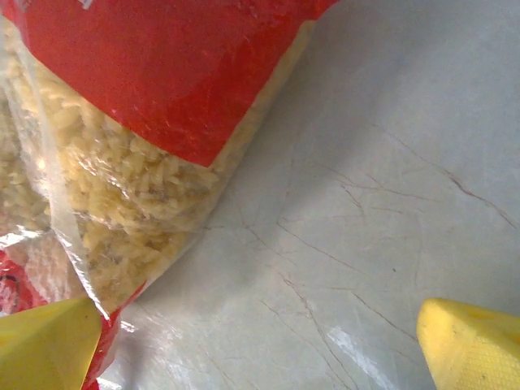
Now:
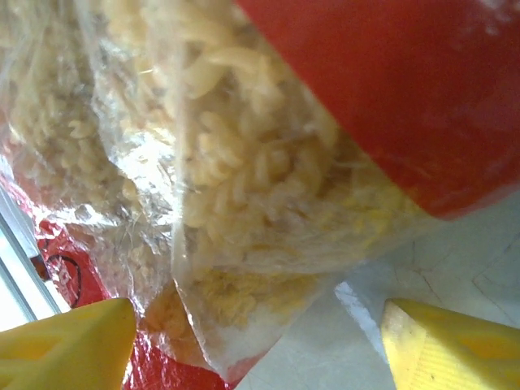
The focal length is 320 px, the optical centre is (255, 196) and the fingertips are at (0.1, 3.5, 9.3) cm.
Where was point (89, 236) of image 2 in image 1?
[23, 252]
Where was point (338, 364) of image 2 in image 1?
[221, 324]
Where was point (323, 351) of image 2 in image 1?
[210, 316]
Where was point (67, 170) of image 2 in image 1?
[10, 207]
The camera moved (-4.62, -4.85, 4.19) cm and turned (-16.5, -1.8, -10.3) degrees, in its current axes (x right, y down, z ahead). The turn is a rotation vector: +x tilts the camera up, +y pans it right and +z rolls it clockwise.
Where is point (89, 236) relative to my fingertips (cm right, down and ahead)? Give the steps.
Match in image 1: (23, 252)
Lens distortion: small
Without the rotation = (23, 252) rotated by (16.5, 1.8, 10.3) degrees = (38, 118)
Disparity in y = 118 − 236 = -118 px
Pixels from centre = 118 − 196 = -78 px
Depth = (focal length × move down − pixels from centre × move ahead) / disparity = (320 × (-4.85) − (-78) × 4.19) / (-118) = (-1552 − (-326.82)) / (-118) = -1225.18 / (-118) = 10.4 cm
Right of the camera = (x − centre x) × depth / focal length = (89 − 255) × 10.4 / 320 = -5.4 cm
Down from the camera = (y − centre y) × depth / focal length = (236 − 196) × 10.4 / 320 = 1.3 cm
Offset = (right, down, depth) − fingertips = (-5.4, 1.3, 10.4) − (0.1, 3.5, 9.3) = (-5.5, -2.2, 1.1) cm
Would the fingertips close on that exact spot? no
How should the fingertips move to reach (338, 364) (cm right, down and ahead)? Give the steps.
Match in image 1: (221, 324)
Lens distortion: small
Without the rotation = (221, 324) rotated by (16.5, 1.8, 10.3) degrees = (220, 219)
Disparity in y = 219 − 364 = -145 px
Pixels from centre = 219 − 196 = 23 px
Depth = (focal length × move down − pixels from centre × move ahead) / disparity = (320 × (-4.85) − 23 × 4.19) / (-145) = (-1552 − 96.37) / (-145) = -1648.37 / (-145) = 11.4 cm
Right of the camera = (x − centre x) × depth / focal length = (338 − 255) × 11.4 / 320 = 3.0 cm
Down from the camera = (y − centre y) × depth / focal length = (364 − 196) × 11.4 / 320 = 6.0 cm
Offset = (right, down, depth) − fingertips = (3.0, 6.0, 11.4) − (0.1, 3.5, 9.3) = (2.9, 2.5, 2.1) cm
Would the fingertips close on that exact spot? no
